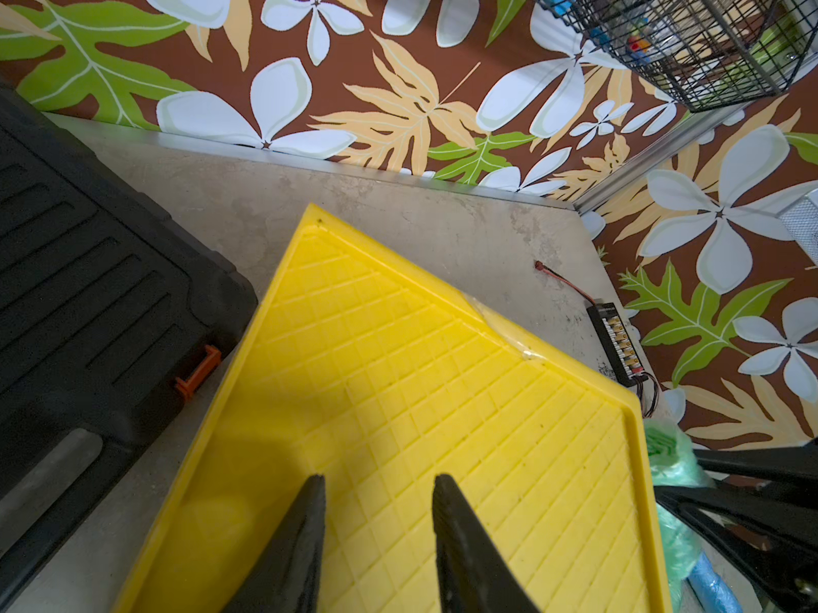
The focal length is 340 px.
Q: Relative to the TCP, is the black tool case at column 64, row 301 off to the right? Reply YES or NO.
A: NO.
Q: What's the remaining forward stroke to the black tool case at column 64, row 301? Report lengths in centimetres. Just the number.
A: 11.8
